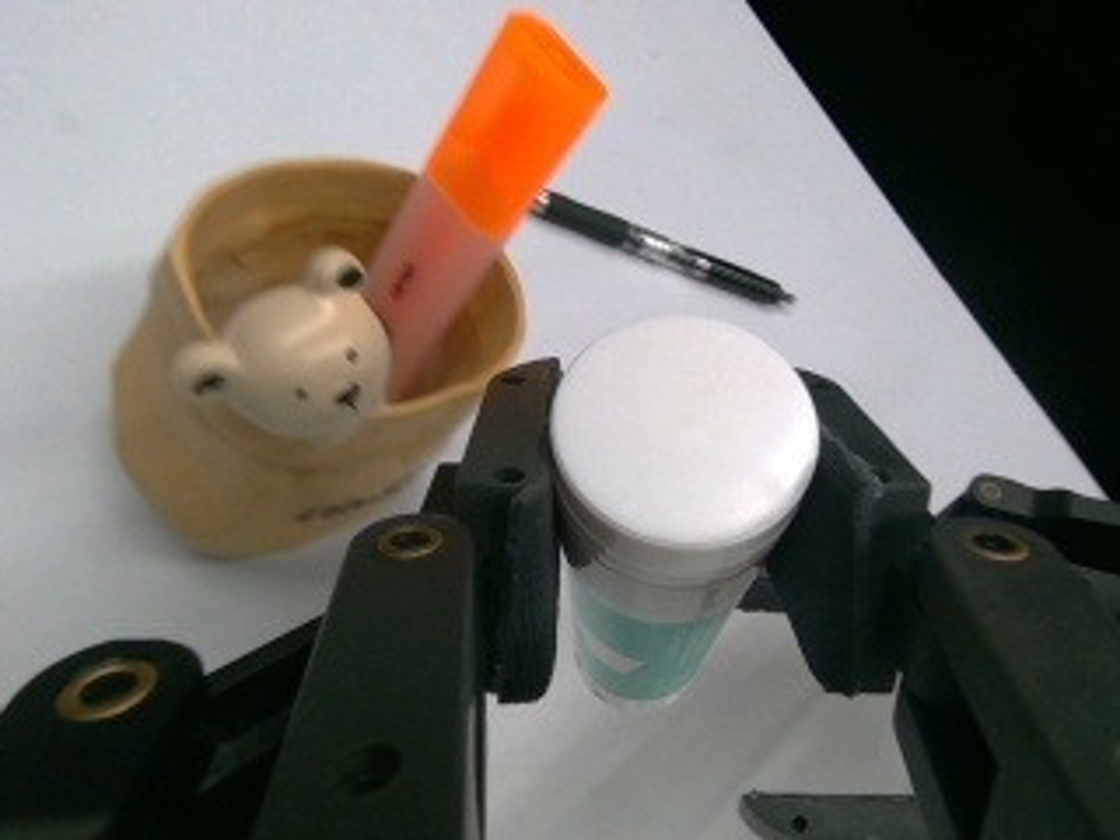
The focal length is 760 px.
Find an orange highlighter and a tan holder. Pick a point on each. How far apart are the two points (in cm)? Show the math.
Orange highlighter: at (488, 173), depth ~ 15.9 cm
Tan holder: at (236, 484), depth ~ 16.2 cm
Difference in the image plane ~ 8.5 cm
Depth difference = 16.2 - 15.9 = 0.3 cm
Distance = sqrt(difference in the image plane**2 + depth difference**2) = sqrt(8.5**2 + 0.3**2) = 8.5 cm
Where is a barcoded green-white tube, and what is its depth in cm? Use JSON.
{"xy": [670, 502], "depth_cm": 8.4}
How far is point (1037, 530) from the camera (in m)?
0.186
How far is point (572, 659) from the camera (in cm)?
23.4
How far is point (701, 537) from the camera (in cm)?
8.2
